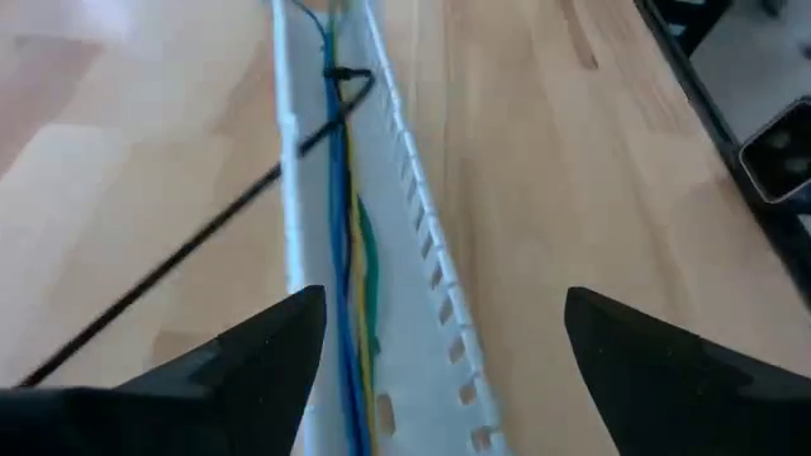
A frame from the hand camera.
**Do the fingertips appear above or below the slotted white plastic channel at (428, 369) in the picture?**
Above.

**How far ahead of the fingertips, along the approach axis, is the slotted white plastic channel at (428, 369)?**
5 cm.

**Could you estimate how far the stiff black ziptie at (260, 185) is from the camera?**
21 cm.

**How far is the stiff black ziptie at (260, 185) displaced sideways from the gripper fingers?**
Left 9 cm.

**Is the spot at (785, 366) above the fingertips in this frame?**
No.

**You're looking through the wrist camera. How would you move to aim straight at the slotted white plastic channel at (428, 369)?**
Left 0 cm and down 6 cm.

